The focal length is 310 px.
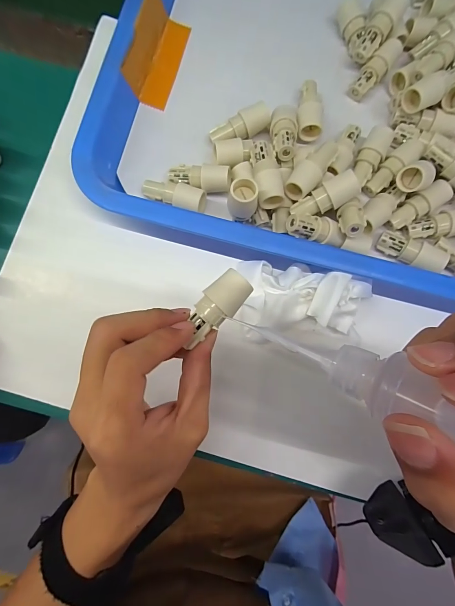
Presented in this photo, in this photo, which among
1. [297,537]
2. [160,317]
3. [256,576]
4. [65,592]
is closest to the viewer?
[160,317]

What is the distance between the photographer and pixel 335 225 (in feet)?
0.814

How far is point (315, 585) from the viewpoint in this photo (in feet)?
0.950

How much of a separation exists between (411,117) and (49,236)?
0.335 metres

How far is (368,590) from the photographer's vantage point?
732mm

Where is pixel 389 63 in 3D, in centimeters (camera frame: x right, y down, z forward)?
(14.8, -21.9, 28.1)

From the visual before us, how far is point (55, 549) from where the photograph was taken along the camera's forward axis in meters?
0.200

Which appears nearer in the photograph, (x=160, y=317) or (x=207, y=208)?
(x=160, y=317)

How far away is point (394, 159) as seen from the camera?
0.869ft

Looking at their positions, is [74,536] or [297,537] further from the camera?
[297,537]

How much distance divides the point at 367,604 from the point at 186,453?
35.59 inches

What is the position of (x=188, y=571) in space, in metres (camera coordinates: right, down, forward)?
(-0.042, 0.294, 0.337)

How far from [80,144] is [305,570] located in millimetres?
441

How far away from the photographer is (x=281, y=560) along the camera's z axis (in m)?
0.361

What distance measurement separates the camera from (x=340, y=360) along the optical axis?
0.128m

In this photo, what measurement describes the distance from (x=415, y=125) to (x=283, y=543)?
0.471 meters

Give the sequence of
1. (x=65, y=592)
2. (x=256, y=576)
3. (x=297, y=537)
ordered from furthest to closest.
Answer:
1. (x=297, y=537)
2. (x=256, y=576)
3. (x=65, y=592)

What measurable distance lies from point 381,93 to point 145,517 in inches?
15.51

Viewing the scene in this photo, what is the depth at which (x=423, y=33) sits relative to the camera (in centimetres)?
28.0

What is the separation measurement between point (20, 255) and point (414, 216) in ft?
1.115

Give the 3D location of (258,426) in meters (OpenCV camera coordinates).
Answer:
(0.025, 0.101, 0.254)

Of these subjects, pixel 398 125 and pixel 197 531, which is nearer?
pixel 398 125

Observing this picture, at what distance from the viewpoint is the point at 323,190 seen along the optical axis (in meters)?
0.238
